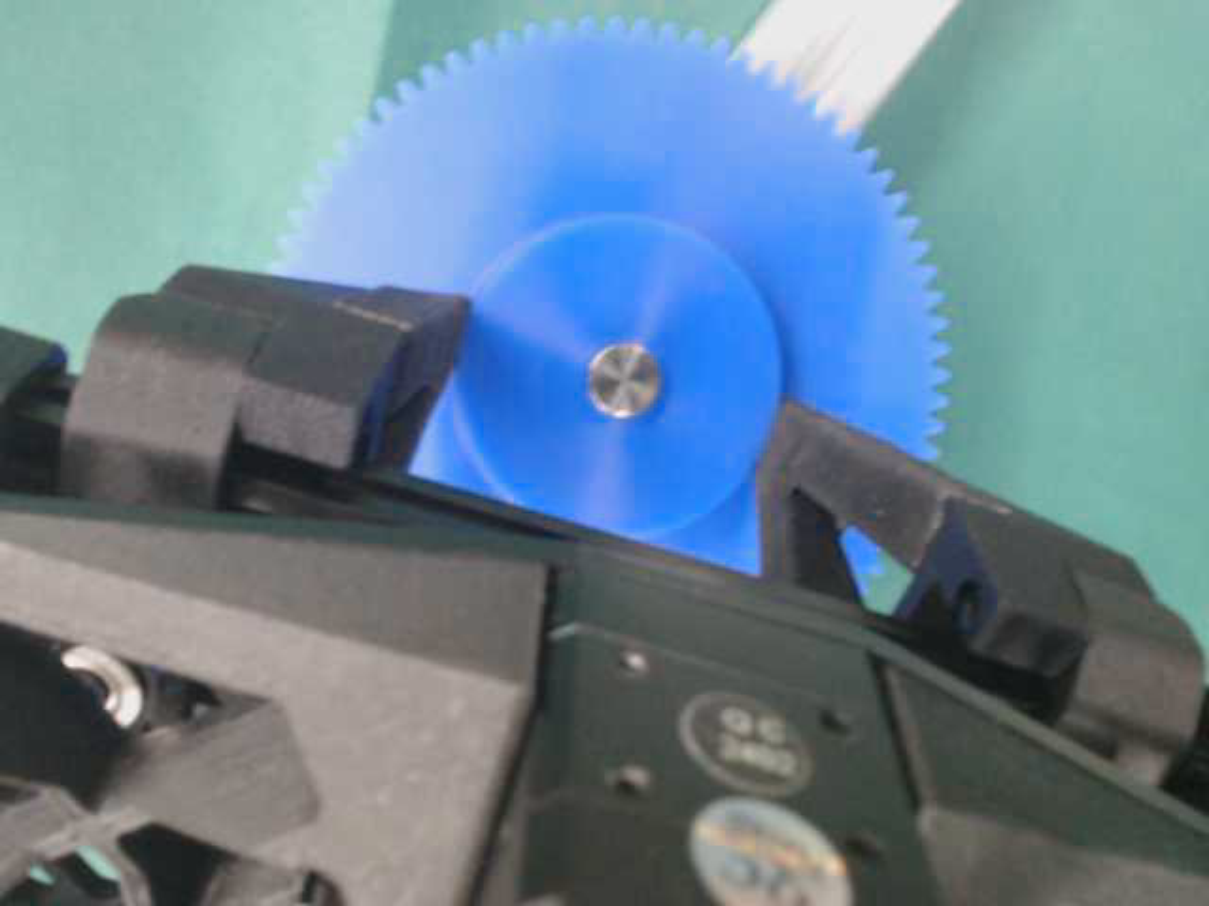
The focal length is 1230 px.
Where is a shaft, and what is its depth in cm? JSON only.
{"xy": [624, 380], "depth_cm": 18.3}
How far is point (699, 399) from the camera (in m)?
0.18
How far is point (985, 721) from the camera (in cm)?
10.5
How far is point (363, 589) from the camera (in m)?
0.10
